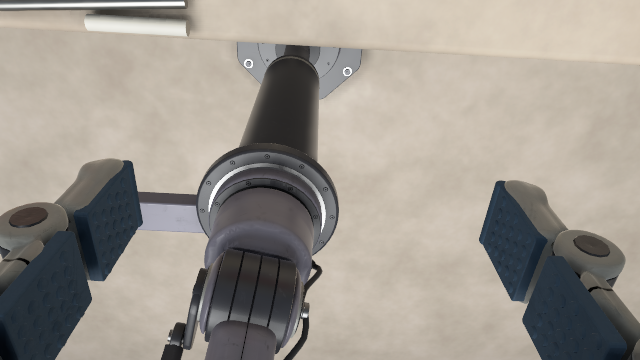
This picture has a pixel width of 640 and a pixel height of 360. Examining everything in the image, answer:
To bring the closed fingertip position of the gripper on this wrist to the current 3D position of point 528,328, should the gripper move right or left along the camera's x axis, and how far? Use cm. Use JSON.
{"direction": "right", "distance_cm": 5.4}

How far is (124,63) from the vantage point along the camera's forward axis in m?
1.361

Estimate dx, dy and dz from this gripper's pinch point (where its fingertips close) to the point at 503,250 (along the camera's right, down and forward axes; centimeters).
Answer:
(5.3, 1.4, -1.2)

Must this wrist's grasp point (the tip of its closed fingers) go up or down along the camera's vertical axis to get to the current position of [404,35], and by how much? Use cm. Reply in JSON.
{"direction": "up", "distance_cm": 18.7}

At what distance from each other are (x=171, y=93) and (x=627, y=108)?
1422 mm

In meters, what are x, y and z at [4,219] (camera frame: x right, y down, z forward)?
(-0.072, 0.009, 0.104)

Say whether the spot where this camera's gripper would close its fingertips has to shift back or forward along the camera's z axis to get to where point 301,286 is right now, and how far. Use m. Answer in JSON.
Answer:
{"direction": "forward", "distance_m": 0.276}

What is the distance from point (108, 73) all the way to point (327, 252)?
37.88 inches

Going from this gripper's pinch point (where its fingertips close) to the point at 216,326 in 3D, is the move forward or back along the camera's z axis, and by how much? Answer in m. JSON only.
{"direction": "forward", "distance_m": 0.236}

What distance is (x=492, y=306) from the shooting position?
1865 mm

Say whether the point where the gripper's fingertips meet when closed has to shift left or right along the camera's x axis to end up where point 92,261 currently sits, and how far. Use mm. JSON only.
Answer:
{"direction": "left", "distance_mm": 56}

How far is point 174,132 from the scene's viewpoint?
1476 millimetres

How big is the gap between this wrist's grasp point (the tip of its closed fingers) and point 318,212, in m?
0.371

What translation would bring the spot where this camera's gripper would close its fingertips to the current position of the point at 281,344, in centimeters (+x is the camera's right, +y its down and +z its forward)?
(-3.1, 13.5, 25.0)

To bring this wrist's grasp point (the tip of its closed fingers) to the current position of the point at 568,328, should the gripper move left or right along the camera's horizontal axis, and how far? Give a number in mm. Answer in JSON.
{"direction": "right", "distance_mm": 54}

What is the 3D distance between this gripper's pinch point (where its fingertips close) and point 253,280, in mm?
266

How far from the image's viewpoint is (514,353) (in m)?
2.011

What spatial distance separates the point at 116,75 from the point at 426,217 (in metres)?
1.129

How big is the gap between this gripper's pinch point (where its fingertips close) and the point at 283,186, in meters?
0.352

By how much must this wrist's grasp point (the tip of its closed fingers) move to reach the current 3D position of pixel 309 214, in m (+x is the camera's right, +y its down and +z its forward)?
(-0.010, 0.033, 0.370)
